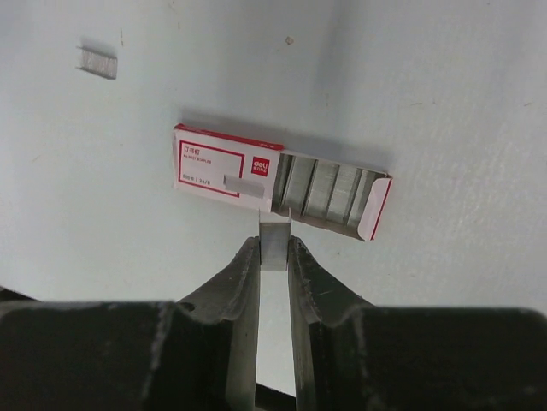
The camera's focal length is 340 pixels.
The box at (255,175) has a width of 3.8 cm.
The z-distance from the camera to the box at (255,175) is 19.4 cm.
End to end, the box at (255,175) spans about 12.9 cm.
